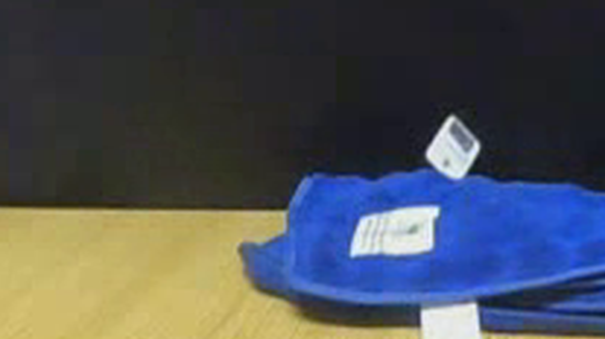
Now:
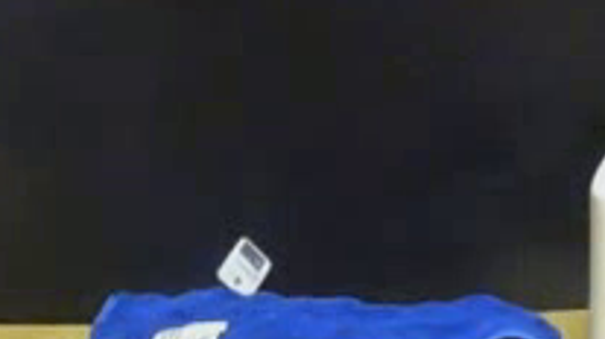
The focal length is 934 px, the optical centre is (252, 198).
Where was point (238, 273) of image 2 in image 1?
[446, 155]
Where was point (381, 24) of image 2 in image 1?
out of view
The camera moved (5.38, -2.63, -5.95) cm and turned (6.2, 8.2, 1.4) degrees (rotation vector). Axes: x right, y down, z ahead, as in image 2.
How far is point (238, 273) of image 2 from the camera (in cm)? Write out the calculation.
In image 1: (446, 155)
Lens distortion: too large to triangulate
Estimated depth ~ 69.0 cm
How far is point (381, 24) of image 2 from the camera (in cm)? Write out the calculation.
In image 1: out of view, so can't triangulate
Estimated depth ~ 60.3 cm
